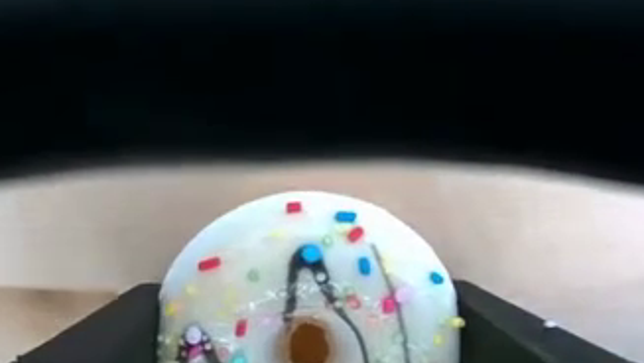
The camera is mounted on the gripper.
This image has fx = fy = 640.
> I'd like the distance from the camera to the spot at pixel [48, 0].
about 0.099 m
> Tell me how far into the scene the spot at pixel [583, 8] sits, measured from the camera.
about 0.109 m
> Estimate how far from the lens the spot at pixel [568, 350] is.
about 0.082 m
> distance camera the spot at pixel [379, 18]
about 0.106 m
> Along the viewing direction, how far away is the spot at pixel [152, 350]?
about 0.092 m
> Find the depth of the spot at pixel [511, 229].
about 0.118 m
> Can you estimate how far the spot at pixel [152, 350] is from the spot at pixel [48, 0]?
about 0.058 m
